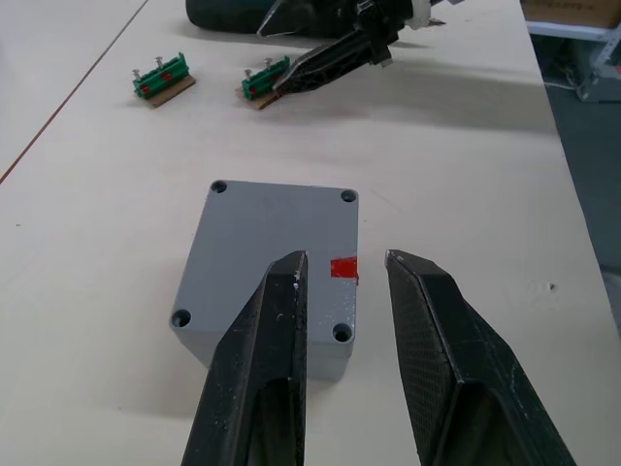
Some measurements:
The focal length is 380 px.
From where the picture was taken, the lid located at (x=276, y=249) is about 16.5 centimetres away.
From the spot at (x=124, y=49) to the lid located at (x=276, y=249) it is 30.6 centimetres.
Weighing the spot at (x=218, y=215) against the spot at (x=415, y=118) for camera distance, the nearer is the spot at (x=218, y=215).
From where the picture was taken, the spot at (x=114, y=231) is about 23.9 centimetres away.
